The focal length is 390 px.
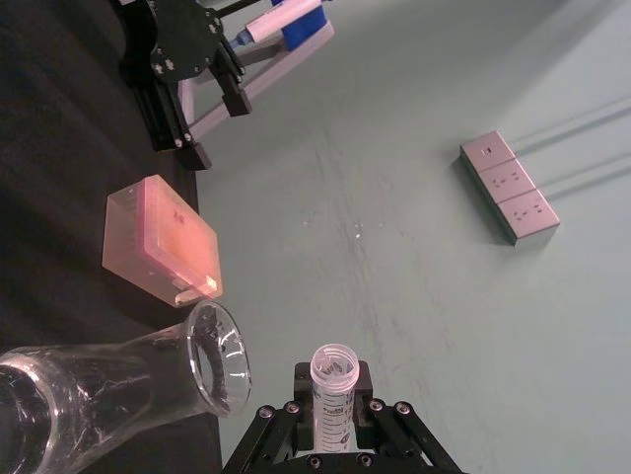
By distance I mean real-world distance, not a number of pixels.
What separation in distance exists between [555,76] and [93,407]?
1088 millimetres

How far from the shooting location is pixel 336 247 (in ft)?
2.826

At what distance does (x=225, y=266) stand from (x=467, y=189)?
0.576m

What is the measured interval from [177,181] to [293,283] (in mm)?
399

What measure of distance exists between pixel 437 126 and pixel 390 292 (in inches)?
16.86

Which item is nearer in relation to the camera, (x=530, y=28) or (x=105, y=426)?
(x=105, y=426)

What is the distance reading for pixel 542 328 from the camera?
0.678 m

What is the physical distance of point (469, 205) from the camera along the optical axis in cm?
81.8

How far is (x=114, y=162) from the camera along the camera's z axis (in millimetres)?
392

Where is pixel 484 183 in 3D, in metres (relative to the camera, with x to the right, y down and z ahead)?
(0.352, -0.112, 0.797)

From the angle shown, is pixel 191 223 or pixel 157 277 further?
pixel 191 223

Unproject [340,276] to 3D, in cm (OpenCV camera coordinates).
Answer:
(5.7, 8.2, 82.9)

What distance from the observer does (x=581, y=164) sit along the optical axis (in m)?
0.790

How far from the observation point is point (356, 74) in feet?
3.559

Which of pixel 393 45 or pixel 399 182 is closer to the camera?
pixel 399 182

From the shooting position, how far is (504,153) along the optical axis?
812 millimetres

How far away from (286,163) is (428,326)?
0.536m

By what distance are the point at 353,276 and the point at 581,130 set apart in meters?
0.578

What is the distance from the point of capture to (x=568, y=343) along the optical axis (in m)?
0.656

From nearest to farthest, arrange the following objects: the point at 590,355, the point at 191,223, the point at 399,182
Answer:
the point at 191,223, the point at 590,355, the point at 399,182

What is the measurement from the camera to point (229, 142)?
1.102 meters

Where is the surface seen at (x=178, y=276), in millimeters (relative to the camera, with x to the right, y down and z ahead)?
(-125, 35, 358)

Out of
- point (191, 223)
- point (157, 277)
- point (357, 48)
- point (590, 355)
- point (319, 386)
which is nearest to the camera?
point (319, 386)
